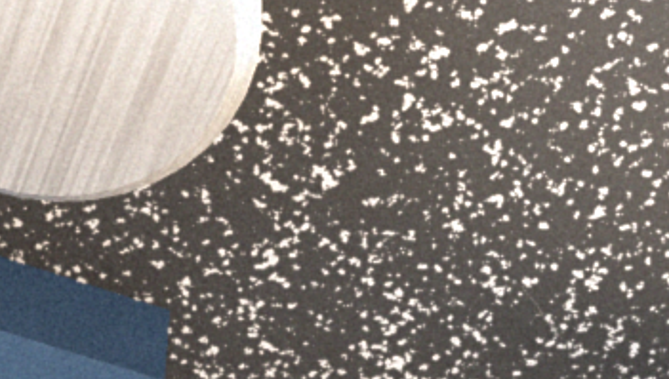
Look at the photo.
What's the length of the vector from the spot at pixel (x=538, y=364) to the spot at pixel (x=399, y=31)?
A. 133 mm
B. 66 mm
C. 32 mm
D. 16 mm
A
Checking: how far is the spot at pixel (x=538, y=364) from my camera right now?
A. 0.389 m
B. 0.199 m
A
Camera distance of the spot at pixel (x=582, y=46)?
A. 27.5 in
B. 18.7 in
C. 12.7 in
C
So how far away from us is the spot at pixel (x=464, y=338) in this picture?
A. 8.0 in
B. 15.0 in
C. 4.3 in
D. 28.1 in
B
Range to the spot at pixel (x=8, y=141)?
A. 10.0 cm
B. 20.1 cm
B
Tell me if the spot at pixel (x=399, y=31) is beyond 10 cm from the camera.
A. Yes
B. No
A
